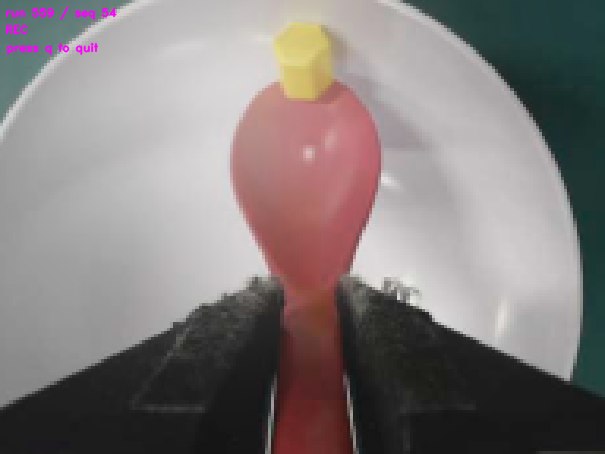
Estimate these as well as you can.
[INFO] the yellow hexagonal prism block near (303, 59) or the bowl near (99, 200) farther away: the bowl
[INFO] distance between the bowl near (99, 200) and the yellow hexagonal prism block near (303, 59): 78 mm
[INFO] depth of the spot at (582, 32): 265 mm
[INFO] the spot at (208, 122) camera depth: 248 mm
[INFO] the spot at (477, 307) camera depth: 237 mm
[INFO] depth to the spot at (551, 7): 267 mm
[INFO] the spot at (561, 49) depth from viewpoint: 266 mm
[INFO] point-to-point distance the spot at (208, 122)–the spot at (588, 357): 134 mm
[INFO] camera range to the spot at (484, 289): 234 mm
